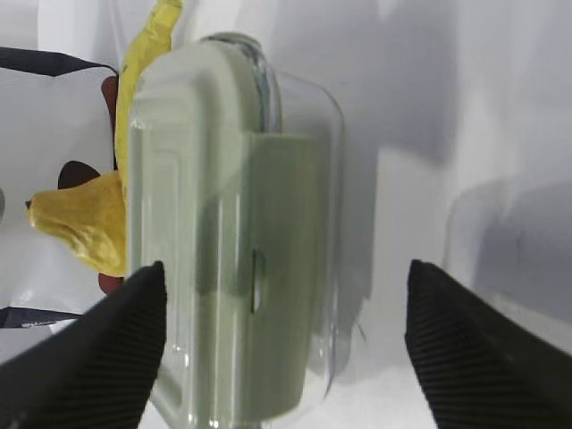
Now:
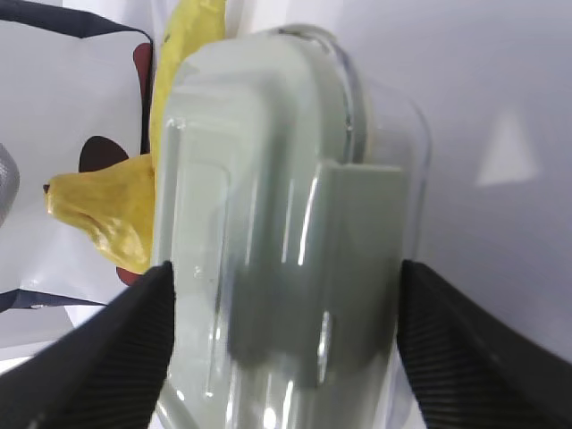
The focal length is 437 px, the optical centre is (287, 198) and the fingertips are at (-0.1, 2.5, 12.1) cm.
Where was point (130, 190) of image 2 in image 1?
[101, 201]
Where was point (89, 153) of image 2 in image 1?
[66, 176]
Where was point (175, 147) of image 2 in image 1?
[138, 144]
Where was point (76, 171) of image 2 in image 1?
[55, 189]
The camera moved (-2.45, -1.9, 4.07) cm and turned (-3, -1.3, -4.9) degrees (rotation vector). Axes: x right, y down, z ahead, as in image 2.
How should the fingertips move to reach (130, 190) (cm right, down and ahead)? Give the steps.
Same point in image 1: (101, 201)
Lens distortion: small
Without the rotation = (101, 201) rotated by (3, 1.3, 4.9) degrees = (114, 163)
Parallax in y = 163 - 190 = -27 px
Pixels from centre = 163 - 198 = -35 px
Depth = (focal length · move down - pixels from centre · move ahead) / parallax = (437 · (-1.9) - (-35) · 4.07) / (-27) = (-830.3 - (-142.45)) / (-27) = -687.85 / (-27) = 25.5 cm
Right of the camera = (x - centre x) · depth / focal length = (130 - 287) · 25.5 / 437 = -9.2 cm
Down from the camera = (y - centre y) · depth / focal length = (190 - 198) · 25.5 / 437 = -0.5 cm
From the fingertips = (right, down, depth) - fingertips = (-9.2, -0.5, 25.5) - (-0.1, 2.5, 12.1) = (-9.1, -3.0, 13.4) cm
Would closing now pinch that exact spot? no
